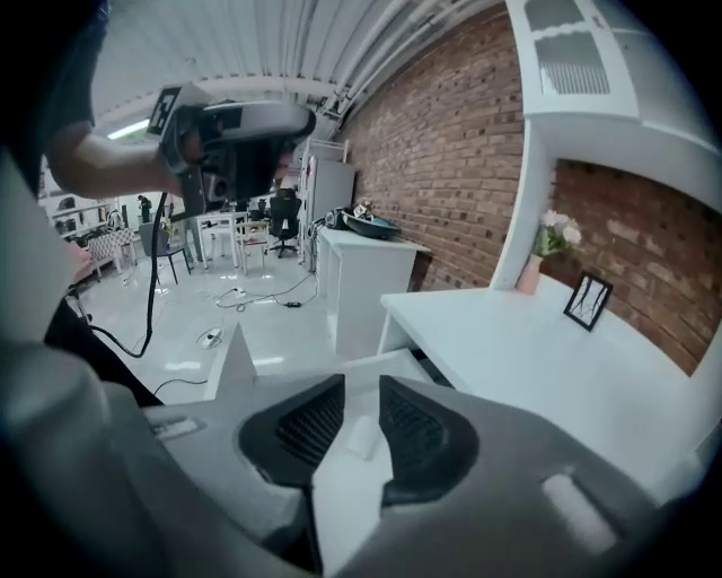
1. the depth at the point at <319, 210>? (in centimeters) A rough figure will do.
Somewhere near 209cm.
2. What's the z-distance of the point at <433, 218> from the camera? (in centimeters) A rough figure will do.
Roughly 104cm.
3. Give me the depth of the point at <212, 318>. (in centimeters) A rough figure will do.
Somewhere near 117cm.
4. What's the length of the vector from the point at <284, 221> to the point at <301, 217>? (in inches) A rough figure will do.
About 10in, straight-line.
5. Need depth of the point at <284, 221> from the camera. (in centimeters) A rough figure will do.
It's 219cm away.
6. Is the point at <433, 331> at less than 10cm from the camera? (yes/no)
no
